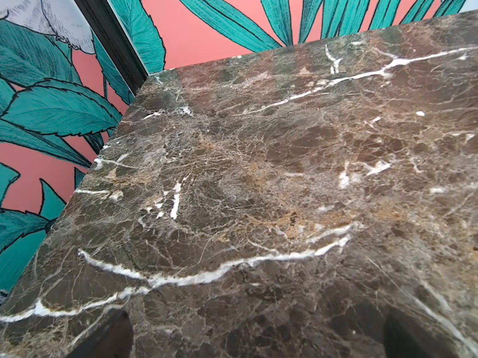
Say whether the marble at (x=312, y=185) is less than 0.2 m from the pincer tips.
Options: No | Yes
Yes
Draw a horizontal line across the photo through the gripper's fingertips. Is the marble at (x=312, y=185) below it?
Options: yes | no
no
